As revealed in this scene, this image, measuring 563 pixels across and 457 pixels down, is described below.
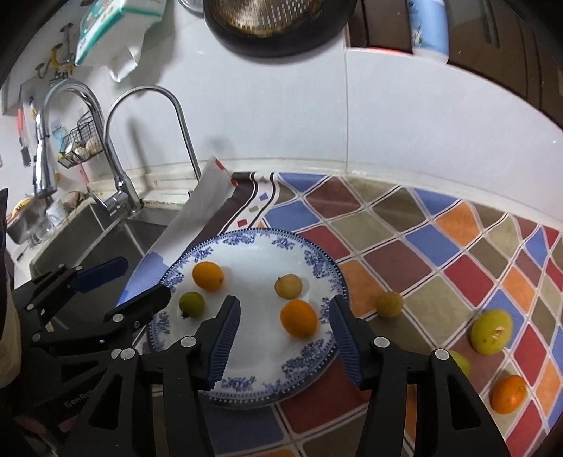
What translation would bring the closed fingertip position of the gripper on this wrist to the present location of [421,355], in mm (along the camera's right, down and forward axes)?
(55, 11, -61)

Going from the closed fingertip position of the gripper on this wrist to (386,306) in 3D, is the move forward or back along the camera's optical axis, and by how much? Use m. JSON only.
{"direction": "forward", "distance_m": 0.052}

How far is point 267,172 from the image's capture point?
13.86 inches

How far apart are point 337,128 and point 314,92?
67mm

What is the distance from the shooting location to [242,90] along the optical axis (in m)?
0.286

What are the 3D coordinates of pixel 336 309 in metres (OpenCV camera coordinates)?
(0.026, 0.035, 0.105)

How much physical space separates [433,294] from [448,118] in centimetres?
24.8

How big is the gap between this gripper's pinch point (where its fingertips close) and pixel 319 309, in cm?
8.3

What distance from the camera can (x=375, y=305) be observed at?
0.202 meters

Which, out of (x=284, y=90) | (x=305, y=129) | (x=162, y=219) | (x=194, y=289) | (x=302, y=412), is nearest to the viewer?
(x=302, y=412)

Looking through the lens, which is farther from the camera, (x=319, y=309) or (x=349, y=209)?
(x=349, y=209)

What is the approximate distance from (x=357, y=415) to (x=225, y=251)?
0.238 meters

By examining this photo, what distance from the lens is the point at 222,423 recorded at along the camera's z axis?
12.8cm

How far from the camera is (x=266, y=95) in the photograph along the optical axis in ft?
0.929

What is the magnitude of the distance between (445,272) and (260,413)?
0.256 meters

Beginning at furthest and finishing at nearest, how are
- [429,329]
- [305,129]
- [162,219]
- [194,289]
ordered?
[162,219]
[305,129]
[194,289]
[429,329]

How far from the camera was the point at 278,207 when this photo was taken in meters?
0.350

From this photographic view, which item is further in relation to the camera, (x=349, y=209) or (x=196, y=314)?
(x=349, y=209)

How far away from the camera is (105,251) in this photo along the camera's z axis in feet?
1.178

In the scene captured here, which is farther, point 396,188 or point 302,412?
point 396,188

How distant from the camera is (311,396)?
0.145 metres

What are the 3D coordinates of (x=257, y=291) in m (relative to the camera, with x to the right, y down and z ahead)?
(-0.030, 0.054, 0.228)

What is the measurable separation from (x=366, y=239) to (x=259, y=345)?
18.8 centimetres

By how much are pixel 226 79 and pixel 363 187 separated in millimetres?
289

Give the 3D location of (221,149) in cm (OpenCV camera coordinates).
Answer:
(-12.1, -17.7, 37.8)

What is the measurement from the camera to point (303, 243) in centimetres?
26.4

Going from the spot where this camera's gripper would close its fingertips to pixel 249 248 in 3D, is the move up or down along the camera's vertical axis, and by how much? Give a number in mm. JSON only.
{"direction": "up", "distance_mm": 28}
